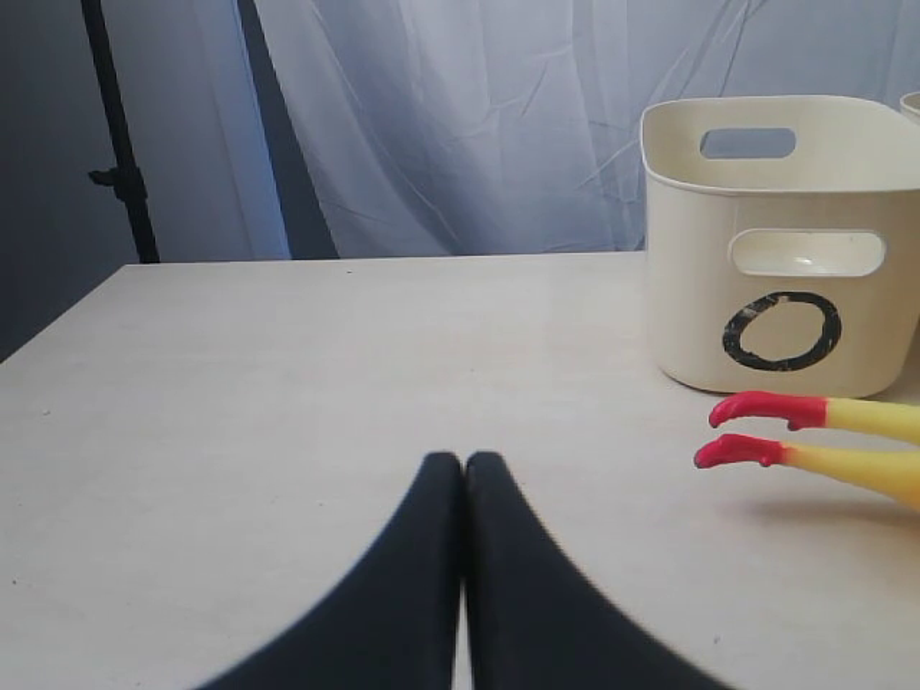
(1) With 40 cm more along my pointing direction, would I still be short of the rubber chicken? Write 1 for yes and 0 for no.
Solution: 0
(2) What's the left-right separation from the fingertips to the rubber chicken? Roughly is fine.
Solution: Right by 21 cm
